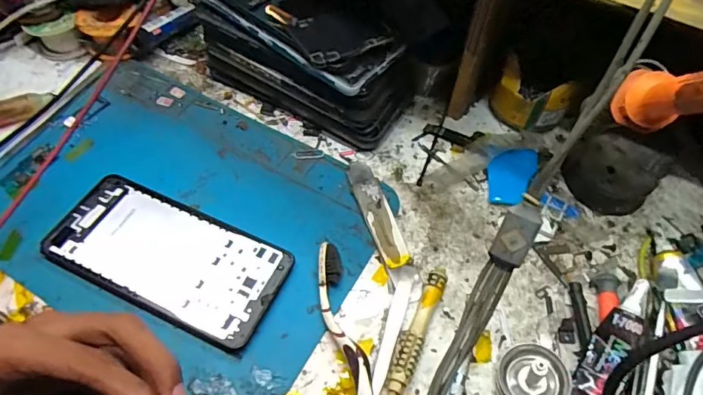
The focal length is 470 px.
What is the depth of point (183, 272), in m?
0.323
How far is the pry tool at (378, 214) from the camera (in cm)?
35.3
